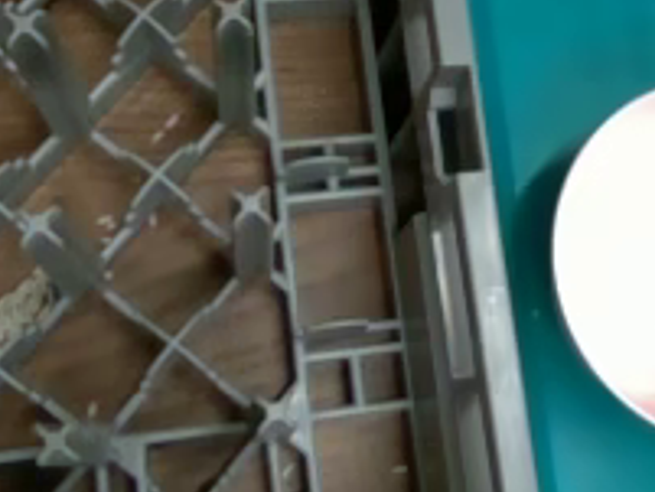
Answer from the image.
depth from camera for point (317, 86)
36.8 cm
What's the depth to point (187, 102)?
36.6 cm
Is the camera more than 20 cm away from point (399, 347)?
Yes
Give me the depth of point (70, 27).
36.9 cm
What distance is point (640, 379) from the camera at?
34.7 cm
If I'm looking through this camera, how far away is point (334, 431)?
34.2 cm
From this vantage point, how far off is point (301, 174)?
35.7 cm
